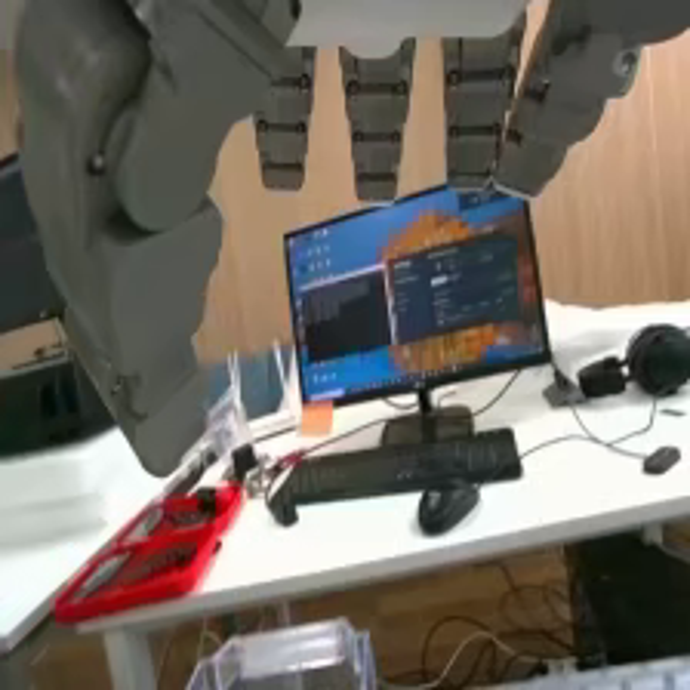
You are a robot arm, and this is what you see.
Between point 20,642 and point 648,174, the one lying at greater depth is point 648,174.
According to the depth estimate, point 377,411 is 1167 millimetres from the camera.
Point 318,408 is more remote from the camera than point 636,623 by 239 millimetres.
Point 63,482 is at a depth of 875 millimetres.
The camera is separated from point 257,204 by 2693 millimetres.
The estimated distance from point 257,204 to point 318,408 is 1971 millimetres.
